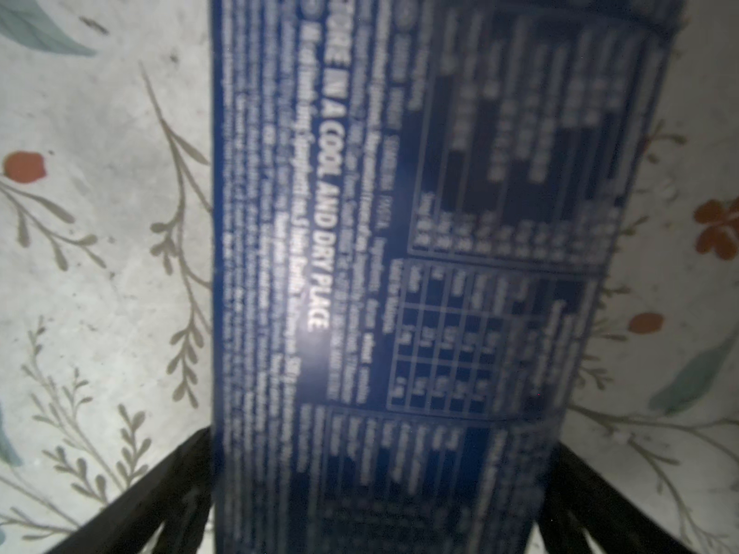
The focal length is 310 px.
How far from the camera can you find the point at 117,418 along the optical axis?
0.098 m

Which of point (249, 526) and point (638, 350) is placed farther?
point (638, 350)

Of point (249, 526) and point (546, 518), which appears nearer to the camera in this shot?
point (249, 526)

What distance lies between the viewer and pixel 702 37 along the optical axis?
69 mm

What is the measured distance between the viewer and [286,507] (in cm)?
5.9

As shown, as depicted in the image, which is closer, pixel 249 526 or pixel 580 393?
pixel 249 526

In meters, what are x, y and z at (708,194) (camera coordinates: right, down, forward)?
(0.085, -0.020, 0.077)

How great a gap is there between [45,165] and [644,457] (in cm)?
18.6

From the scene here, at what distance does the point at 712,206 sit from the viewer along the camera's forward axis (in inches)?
3.04

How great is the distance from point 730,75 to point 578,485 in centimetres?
9.5

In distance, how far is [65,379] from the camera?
3.73 inches

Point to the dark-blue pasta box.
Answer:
(400, 240)

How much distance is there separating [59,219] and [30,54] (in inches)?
1.45

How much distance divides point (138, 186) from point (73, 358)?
0.176 ft

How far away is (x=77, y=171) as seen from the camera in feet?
0.262

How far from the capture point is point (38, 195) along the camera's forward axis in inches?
3.21

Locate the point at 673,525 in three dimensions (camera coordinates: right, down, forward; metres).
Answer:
(0.100, 0.076, 0.102)

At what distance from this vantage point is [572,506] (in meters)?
0.073
